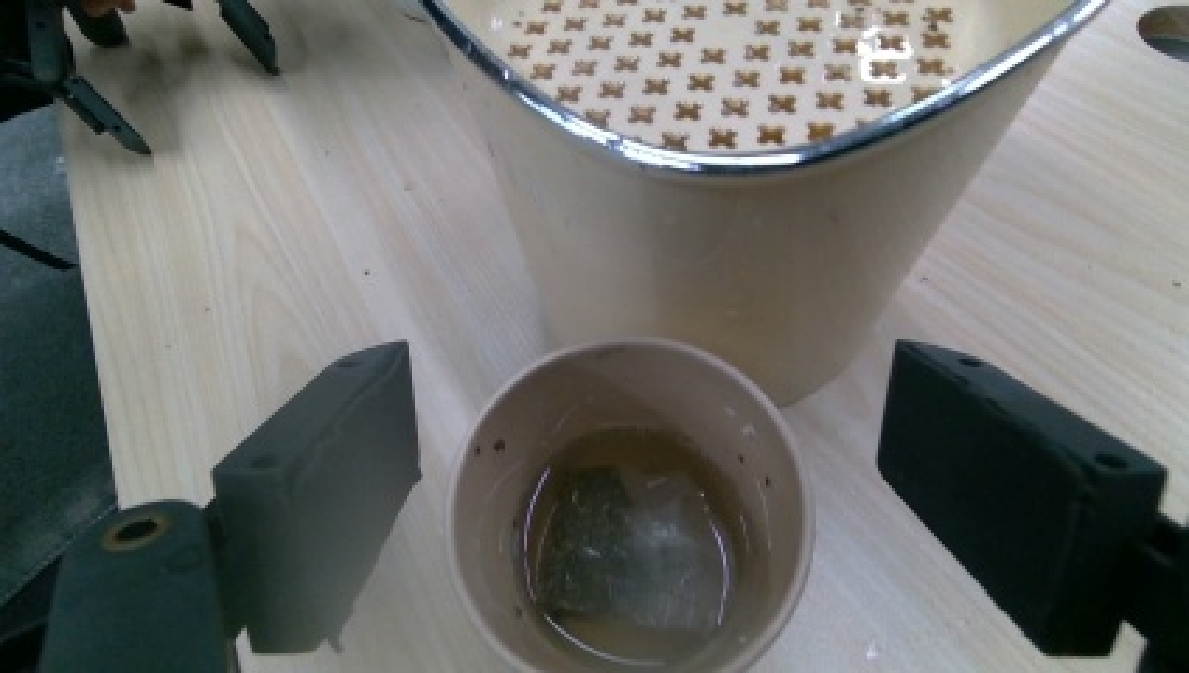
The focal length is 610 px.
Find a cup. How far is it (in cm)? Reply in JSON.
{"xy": [632, 413], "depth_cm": 16.4}
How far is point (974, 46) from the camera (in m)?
0.15
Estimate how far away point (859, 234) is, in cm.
12.8
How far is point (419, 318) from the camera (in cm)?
25.1
